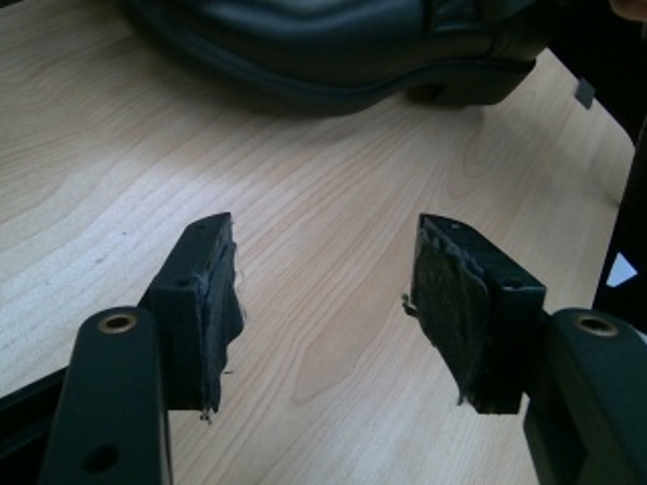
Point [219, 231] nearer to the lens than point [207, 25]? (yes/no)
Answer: Yes.
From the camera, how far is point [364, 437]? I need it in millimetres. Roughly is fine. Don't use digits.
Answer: One hundred ninety millimetres.
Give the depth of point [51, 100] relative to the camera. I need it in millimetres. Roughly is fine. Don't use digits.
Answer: One hundred seventy-seven millimetres.
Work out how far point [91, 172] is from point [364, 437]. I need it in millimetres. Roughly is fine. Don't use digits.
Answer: One hundred sixty-one millimetres.
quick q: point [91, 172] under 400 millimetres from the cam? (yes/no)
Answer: Yes.
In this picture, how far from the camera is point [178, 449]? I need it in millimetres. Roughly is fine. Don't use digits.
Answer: One hundred fifty millimetres.
